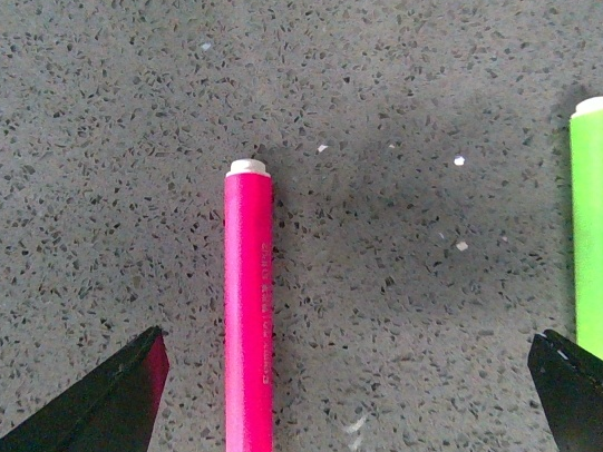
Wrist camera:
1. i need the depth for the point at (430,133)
15.5 cm
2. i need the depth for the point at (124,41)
16.3 cm
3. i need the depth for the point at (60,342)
15.2 cm
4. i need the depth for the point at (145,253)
15.4 cm
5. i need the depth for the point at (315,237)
15.2 cm
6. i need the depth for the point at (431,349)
14.7 cm
